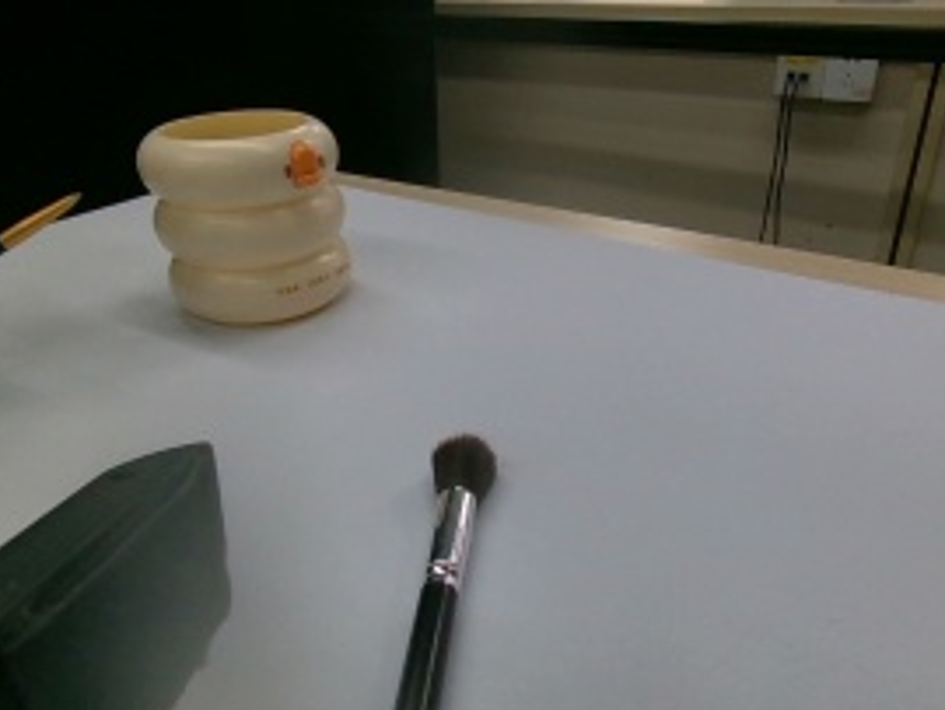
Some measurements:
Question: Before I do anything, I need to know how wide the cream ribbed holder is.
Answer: 9.8 centimetres.

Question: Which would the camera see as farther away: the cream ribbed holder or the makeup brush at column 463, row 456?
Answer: The cream ribbed holder.

